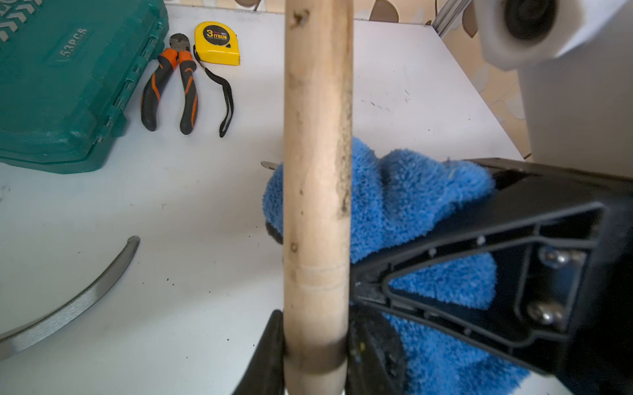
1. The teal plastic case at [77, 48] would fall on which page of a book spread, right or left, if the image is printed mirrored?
right
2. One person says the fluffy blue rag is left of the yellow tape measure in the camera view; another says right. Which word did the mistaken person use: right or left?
left
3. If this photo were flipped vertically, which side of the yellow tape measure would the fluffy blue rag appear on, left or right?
right
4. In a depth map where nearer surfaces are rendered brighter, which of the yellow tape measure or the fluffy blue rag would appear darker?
the yellow tape measure
